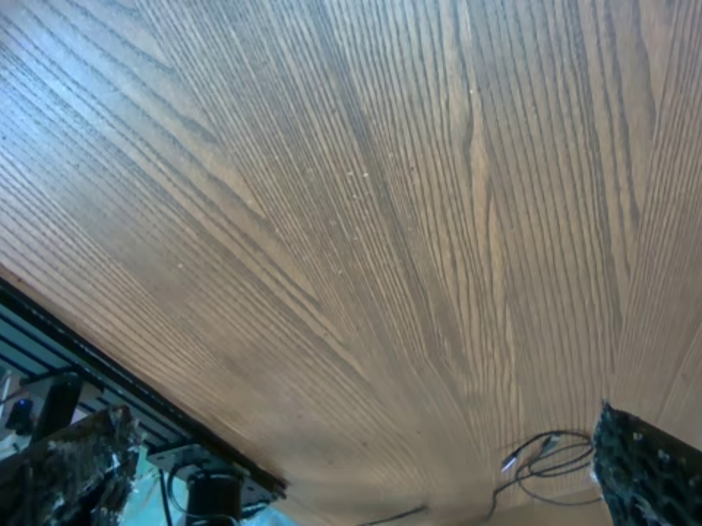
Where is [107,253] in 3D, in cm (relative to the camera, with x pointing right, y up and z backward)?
(-18.0, 0.7, -36.0)

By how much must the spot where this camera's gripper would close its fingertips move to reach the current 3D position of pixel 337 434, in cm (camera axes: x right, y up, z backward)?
(-2.0, -18.8, -52.0)

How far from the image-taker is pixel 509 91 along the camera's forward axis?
0.297 m

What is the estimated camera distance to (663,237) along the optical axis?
0.412 meters

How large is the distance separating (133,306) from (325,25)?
0.277m

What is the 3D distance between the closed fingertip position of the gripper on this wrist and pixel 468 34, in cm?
24.8

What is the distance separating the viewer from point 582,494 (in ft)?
3.076

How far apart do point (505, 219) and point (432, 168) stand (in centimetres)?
8.5

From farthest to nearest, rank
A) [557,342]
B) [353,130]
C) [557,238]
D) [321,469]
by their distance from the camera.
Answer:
[321,469] → [557,342] → [557,238] → [353,130]

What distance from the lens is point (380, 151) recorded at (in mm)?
320

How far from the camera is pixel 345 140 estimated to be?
312 mm

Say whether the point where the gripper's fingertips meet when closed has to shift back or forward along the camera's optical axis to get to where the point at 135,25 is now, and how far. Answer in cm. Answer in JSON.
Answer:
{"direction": "forward", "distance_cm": 15.6}

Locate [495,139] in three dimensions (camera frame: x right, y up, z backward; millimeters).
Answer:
(99, 85, -321)

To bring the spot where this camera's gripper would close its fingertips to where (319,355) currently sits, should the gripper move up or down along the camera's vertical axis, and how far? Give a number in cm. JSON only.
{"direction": "down", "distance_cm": 6.0}

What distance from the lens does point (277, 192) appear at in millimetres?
335

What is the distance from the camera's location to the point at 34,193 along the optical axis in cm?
31.8

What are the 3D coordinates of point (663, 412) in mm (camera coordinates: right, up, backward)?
(473, -227, -693)

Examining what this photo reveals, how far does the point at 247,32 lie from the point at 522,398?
1.755 ft

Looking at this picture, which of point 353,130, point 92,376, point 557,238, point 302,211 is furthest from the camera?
point 92,376

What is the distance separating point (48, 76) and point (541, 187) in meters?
0.327

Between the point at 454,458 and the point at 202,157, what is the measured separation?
0.604m

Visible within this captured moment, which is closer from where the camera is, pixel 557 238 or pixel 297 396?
pixel 557 238

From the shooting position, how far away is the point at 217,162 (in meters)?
0.314

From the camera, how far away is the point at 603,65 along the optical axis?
0.290 meters

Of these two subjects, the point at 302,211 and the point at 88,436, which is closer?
the point at 88,436

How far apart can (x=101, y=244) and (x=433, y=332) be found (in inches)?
11.98

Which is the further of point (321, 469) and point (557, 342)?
point (321, 469)
